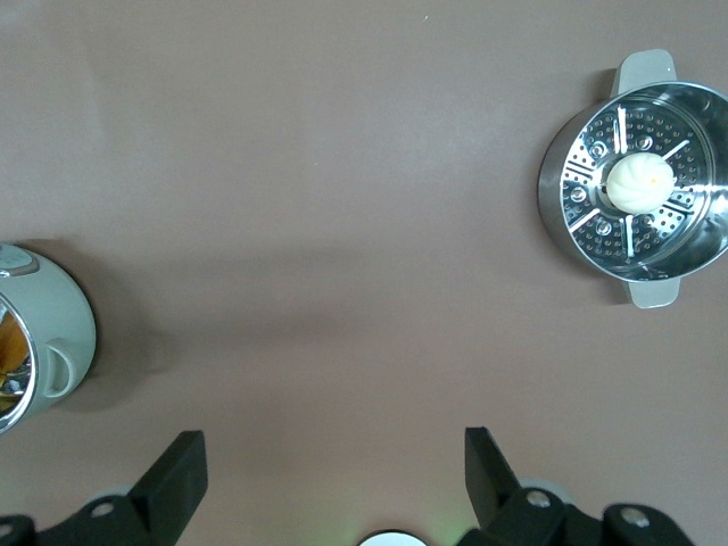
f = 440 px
Give the depth of the surface at 678,507 relative to the camera. Report lengths in inches. Round it. -> That's 27 inches.
how far away is the surface at 706,357 from the camera in this shot
Report lengths in inches. Round it. -> Approximately 25 inches.
Now find how far the surface at 706,357 is from the surface at 340,378. Report lengths in inches. Round it. -> Somewhere around 21 inches.
